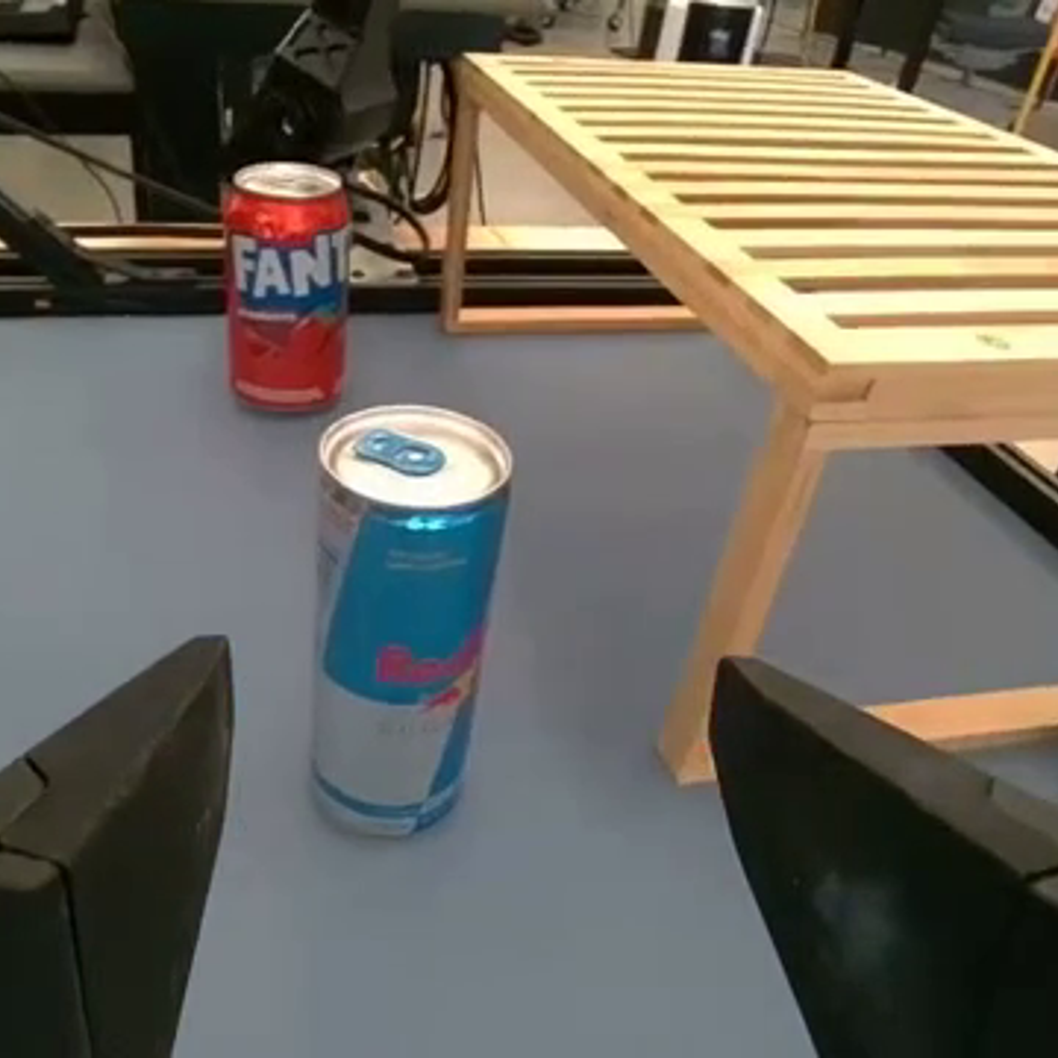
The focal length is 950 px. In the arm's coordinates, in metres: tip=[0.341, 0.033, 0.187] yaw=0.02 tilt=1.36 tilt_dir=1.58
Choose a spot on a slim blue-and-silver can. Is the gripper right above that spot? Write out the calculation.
Slim blue-and-silver can: at (409, 624)
Spot straight below the gripper: below the picture
Gap right in the picture ≈ -0.004 m
Gap up in the picture ≈ 0.121 m
Picture right, in the arm's axes = (cos(yaw), sin(yaw)) = (cos(0.02), sin(0.02)) = (1.000, 0.020)
Picture up, in the arm's axes = (-sin(yaw), cos(yaw)) = (-0.020, 1.000)
Move = gap right · picture right + gap up · picture up = -0.004 · (1.000, 0.020) + 0.121 · (-0.020, 1.000) = (-0.006, 0.121) m
New position = tip + move = (0.341, 0.033) + (-0.006, 0.121) = (0.335, 0.154) m
Distance to move = √((-0.006)² + 0.121²) = 0.121 m
Lined up (within 0.02 m)? 0.121 ≥ 0.02, so no
